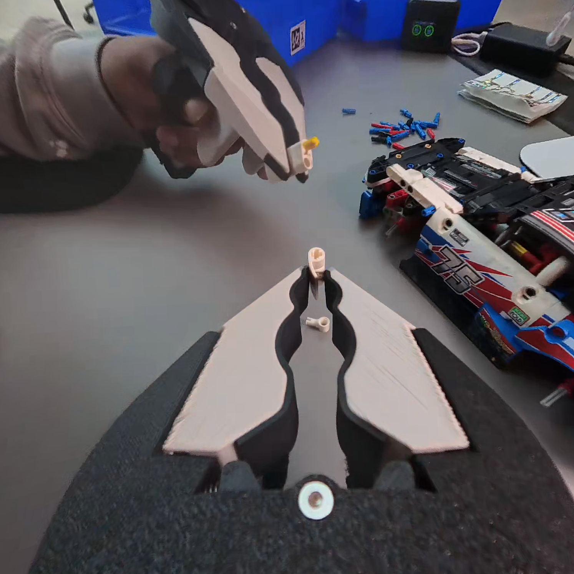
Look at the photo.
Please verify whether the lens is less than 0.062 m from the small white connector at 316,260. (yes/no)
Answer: no
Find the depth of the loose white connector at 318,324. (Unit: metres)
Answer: 0.201 m
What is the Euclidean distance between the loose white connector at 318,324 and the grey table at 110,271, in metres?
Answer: 0.165 m
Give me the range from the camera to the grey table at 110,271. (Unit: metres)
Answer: 0.252 m
